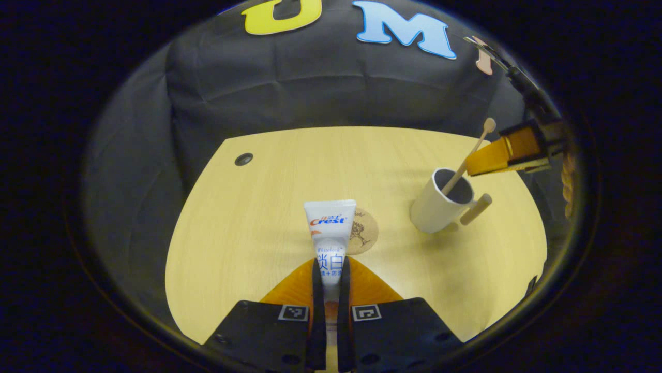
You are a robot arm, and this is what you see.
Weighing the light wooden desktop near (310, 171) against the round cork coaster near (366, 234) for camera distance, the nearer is the round cork coaster.
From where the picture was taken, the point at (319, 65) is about 18.4 inches away.
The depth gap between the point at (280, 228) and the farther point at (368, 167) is 5.1 inches.
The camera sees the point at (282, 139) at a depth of 25.3 inches.
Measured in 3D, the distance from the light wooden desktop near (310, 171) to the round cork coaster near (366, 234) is 10.7 inches.
